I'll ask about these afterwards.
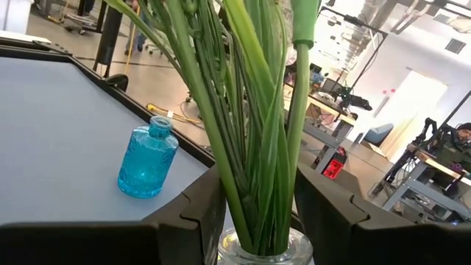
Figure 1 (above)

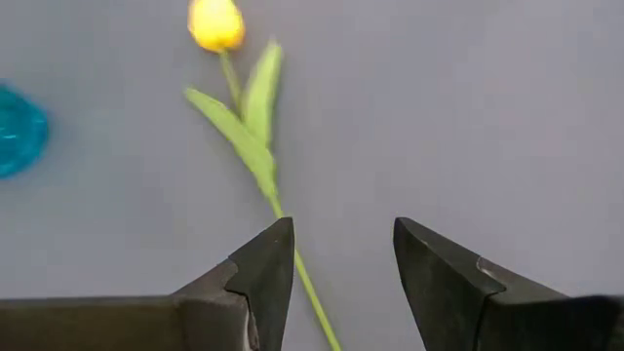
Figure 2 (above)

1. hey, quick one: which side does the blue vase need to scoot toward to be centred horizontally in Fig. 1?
right
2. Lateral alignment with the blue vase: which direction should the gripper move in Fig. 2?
left
